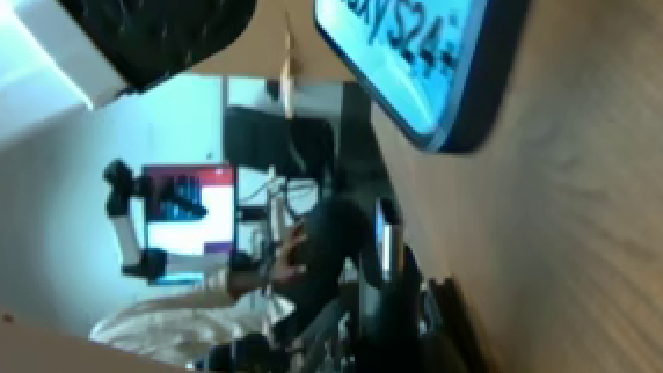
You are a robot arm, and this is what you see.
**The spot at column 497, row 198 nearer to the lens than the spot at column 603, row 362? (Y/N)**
N

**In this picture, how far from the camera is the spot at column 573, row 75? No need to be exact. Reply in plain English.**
Looks like 15 inches.

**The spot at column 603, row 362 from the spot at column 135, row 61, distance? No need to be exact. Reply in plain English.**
~10 inches

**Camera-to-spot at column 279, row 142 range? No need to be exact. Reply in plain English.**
Close to 150 inches.

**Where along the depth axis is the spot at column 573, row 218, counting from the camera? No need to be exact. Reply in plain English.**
About 15 inches from the camera.

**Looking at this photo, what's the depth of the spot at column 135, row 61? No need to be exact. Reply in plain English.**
Maybe 11 inches.

